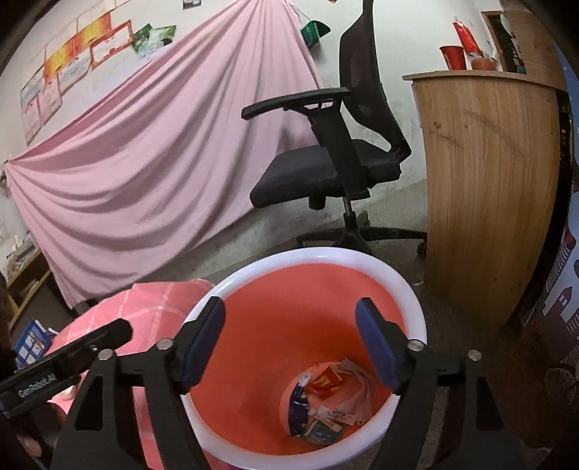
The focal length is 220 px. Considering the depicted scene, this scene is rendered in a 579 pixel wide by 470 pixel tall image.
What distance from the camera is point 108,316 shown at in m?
0.302

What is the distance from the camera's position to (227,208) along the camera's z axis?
3.445 feet

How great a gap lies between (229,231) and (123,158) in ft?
2.258

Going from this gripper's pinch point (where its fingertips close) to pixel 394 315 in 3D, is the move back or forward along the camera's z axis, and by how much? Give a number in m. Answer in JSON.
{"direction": "forward", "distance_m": 0.069}

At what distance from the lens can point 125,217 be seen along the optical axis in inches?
35.03

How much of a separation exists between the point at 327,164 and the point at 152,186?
818 millimetres

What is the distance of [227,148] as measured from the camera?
0.929 meters

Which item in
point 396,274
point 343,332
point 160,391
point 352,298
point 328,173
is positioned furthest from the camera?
point 328,173

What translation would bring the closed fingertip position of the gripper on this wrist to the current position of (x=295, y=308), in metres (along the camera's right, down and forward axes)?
(0.012, 0.067, 0.202)

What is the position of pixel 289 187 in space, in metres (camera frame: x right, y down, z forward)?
(0.005, -0.140, 0.561)

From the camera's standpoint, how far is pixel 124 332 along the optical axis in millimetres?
116

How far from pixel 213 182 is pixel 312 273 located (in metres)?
0.829

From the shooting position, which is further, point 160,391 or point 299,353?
point 299,353

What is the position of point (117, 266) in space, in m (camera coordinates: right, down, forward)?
(-0.918, 0.135, 0.938)

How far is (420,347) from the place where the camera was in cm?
6.8

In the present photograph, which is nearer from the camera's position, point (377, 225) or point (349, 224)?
point (349, 224)

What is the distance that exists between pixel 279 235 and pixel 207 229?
407mm

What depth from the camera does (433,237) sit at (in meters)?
0.594

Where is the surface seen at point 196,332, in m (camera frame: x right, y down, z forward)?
(-0.036, 0.036, 0.078)

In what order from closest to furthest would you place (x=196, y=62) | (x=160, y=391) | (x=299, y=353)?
1. (x=160, y=391)
2. (x=299, y=353)
3. (x=196, y=62)

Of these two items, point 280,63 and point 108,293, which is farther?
point 108,293

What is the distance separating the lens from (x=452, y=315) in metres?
0.574

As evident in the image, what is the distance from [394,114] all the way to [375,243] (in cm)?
86.7

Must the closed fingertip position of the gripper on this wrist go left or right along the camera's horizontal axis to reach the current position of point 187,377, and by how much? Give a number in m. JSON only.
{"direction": "left", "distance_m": 0.034}

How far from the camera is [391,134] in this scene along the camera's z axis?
19.21 inches

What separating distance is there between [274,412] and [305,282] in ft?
0.857

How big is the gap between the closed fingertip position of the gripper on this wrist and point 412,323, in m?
0.119
